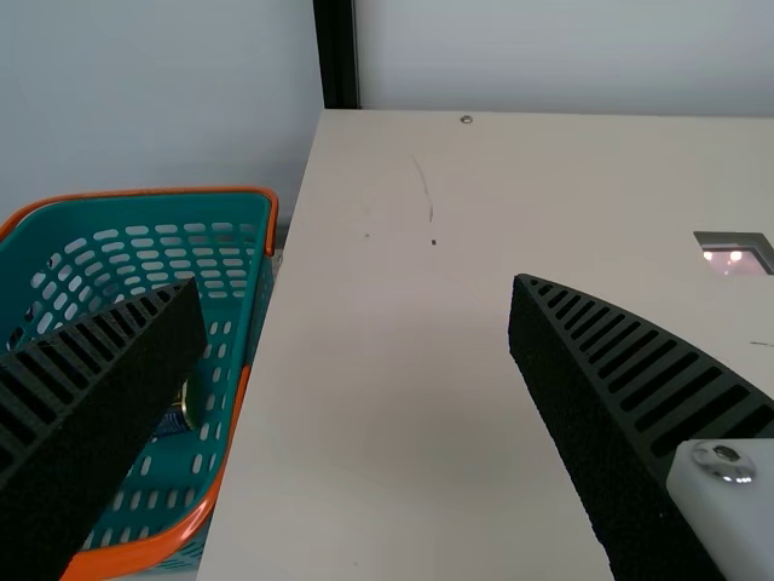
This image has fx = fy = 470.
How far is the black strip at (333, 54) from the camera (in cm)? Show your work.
True span ≈ 4.0 cm
Opposite edges: (319, 55), (356, 53)
Apparent span = sqrt((356 - 319)^2 + (55 - 53)^2) = 37 px
Distance = focal length * true span / apparent span = 470 * 4.0 / 37 = 50.8 cm
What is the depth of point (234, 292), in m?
0.626
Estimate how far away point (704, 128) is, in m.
0.524
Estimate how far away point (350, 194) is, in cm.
45.0
